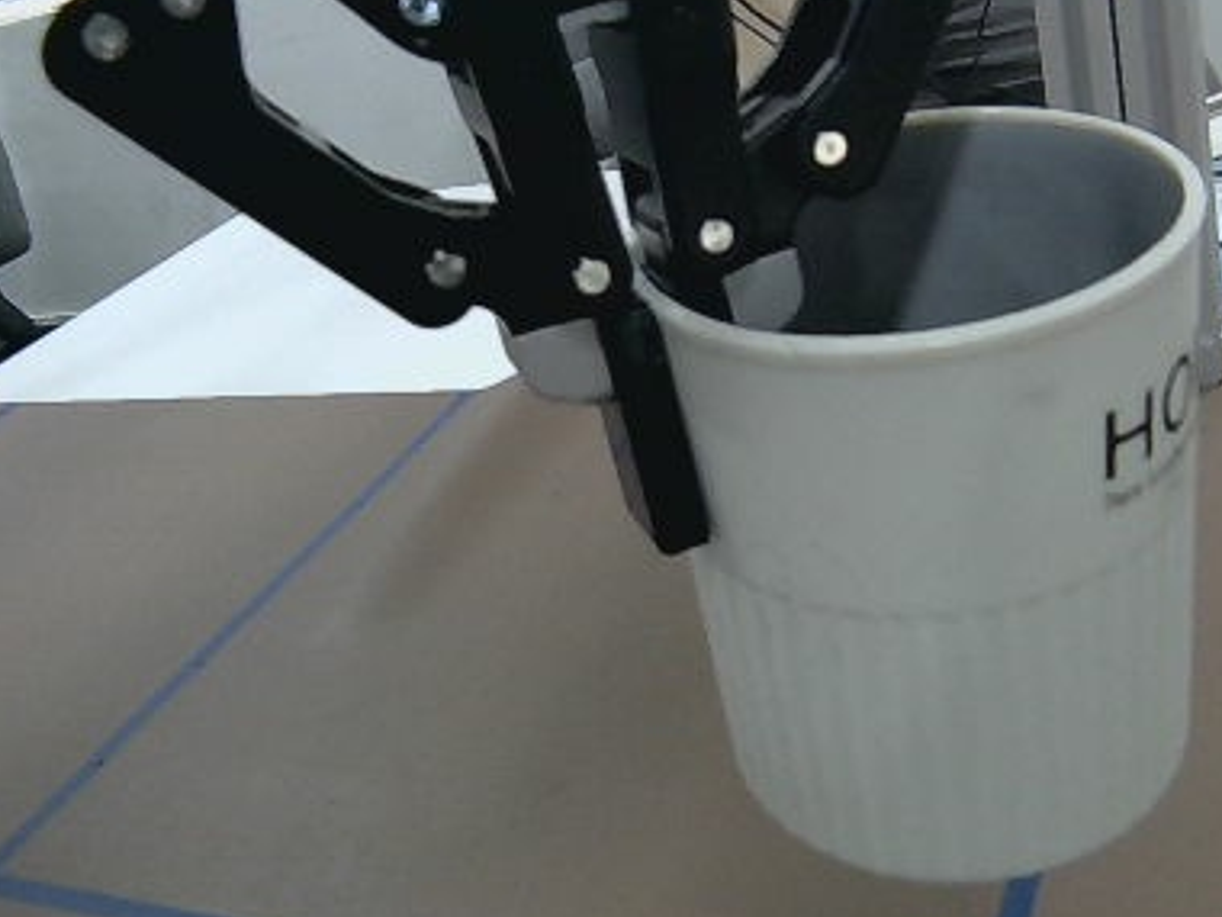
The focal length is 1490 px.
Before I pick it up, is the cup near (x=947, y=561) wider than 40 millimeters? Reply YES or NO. YES
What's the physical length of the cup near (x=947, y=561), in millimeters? Best guess, 121 millimeters.
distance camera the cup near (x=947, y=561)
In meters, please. Looks like 0.201 meters.
